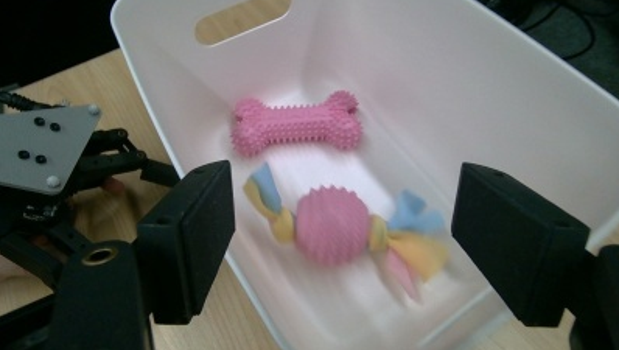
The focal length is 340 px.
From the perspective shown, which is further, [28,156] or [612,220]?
[28,156]

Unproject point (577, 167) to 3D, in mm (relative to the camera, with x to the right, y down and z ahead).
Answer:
(139, -4, 171)

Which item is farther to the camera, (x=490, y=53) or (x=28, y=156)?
(x=490, y=53)

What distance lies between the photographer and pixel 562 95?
170 mm

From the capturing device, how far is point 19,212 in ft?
0.66

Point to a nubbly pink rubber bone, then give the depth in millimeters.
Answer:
[296, 123], 297 millimeters

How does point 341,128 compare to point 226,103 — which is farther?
point 226,103

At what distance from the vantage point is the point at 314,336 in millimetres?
239

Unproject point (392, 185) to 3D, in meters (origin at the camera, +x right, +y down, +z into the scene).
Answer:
(0.072, 0.009, 0.290)

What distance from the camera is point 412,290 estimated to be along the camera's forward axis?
24.7 centimetres

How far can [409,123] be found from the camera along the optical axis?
28.9 cm

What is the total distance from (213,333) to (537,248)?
0.23 m

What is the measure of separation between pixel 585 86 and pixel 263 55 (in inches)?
9.20

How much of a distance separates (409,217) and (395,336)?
0.09 metres

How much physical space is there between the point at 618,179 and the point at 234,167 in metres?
0.26

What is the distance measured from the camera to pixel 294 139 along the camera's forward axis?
0.31 m

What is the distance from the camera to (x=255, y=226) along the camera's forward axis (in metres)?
0.28

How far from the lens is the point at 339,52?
316 mm
